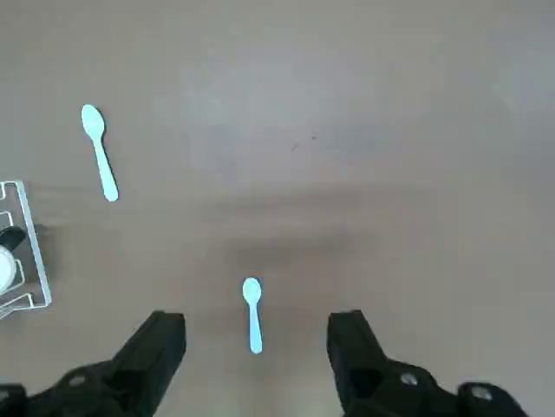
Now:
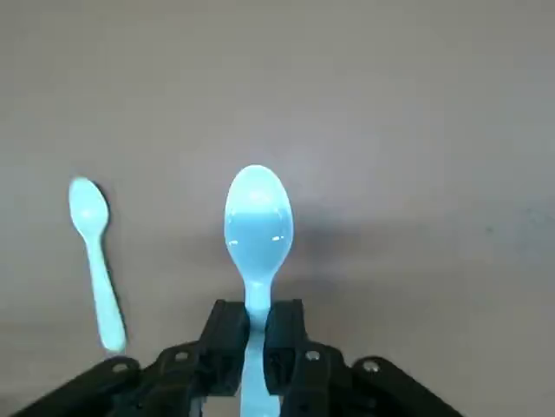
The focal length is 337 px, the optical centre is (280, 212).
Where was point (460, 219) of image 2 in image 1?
[296, 132]
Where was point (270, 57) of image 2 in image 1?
[192, 37]
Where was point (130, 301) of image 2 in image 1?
[119, 174]
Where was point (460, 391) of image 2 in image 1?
[295, 223]
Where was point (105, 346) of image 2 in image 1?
[107, 198]
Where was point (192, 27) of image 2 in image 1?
[147, 16]
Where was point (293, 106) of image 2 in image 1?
[206, 66]
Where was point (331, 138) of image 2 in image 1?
[227, 85]
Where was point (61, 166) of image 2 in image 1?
[75, 97]
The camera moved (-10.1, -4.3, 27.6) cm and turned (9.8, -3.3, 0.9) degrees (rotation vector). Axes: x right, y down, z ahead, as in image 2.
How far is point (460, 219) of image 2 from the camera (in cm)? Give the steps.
In image 1: (296, 132)
Lens distortion: small
Corrected for the turn = (296, 132) rotated by (-9.8, 3.3, -0.9) degrees = (314, 190)
Parallax in x = 314 - 460 = -146 px
Pixels from centre = 314 - 280 = 34 px
Depth = (focal length · move right - pixels from centre · move ahead) / parallax = (337 · (-10.1) - 34 · 27.6) / (-146) = (-3403.7 - 938.4) / (-146) = -4342.1 / (-146) = 29.7 cm
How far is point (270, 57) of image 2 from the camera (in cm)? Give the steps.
In image 1: (192, 37)
Lens distortion: small
Corrected for the turn = (192, 37) rotated by (-9.8, 3.3, -0.9) degrees = (216, 108)
Parallax in x = 216 - 270 = -54 px
Pixels from centre = 216 - 280 = -64 px
Depth = (focal length · move right - pixels from centre · move ahead) / parallax = (337 · (-10.1) - (-64) · 27.6) / (-54) = (-3403.7 - (-1766.4)) / (-54) = -1637.3 / (-54) = 30.3 cm
